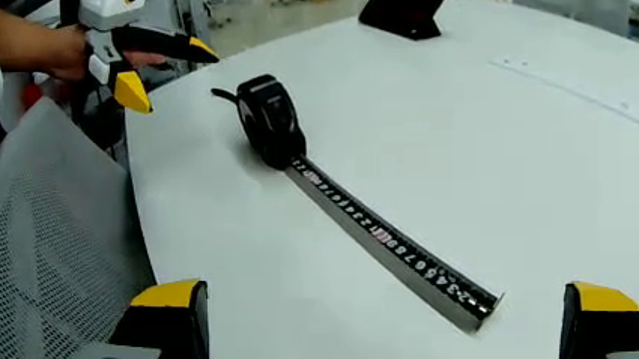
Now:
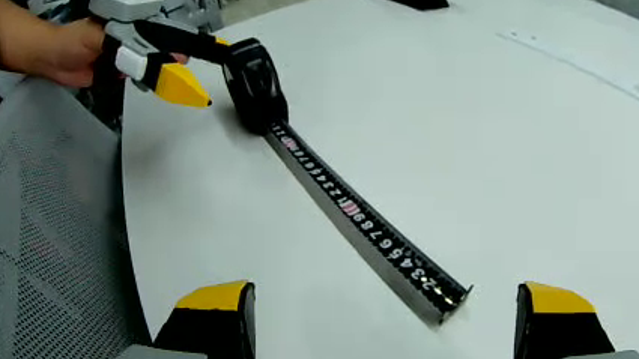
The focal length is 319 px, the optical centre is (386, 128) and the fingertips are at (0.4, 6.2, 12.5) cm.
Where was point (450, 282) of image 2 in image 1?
[482, 293]
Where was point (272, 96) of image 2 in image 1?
[291, 132]
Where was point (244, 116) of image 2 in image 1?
[263, 151]
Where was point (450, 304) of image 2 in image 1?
[484, 312]
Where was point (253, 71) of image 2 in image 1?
[274, 108]
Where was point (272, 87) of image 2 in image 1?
[292, 123]
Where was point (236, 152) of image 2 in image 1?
[257, 186]
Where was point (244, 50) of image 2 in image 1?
[262, 87]
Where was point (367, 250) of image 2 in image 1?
[404, 272]
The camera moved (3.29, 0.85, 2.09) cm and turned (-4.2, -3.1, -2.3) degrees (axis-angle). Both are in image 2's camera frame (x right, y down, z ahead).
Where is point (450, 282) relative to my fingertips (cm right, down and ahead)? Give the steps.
Same point in image 1: (482, 293)
Lens distortion: too large to triangulate
Depth ≈ 17.2 cm
Right of the camera ≈ 3.8 cm
Down from the camera ≈ 9.2 cm
From the fingertips = (right, down, depth) - fingertips = (3.8, 9.2, 17.2) - (0.4, 6.2, 12.5) = (3.4, 3.0, 4.7) cm
Between the fingers? no
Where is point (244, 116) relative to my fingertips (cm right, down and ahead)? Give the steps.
Same point in image 1: (263, 151)
Lens distortion: too large to triangulate
Depth ≈ 31.3 cm
Right of the camera ≈ -15.0 cm
Down from the camera ≈ -1.3 cm
From the fingertips = (right, down, depth) - fingertips = (-15.0, -1.3, 31.3) - (0.4, 6.2, 12.5) = (-15.4, -7.5, 18.8) cm
Between the fingers? no
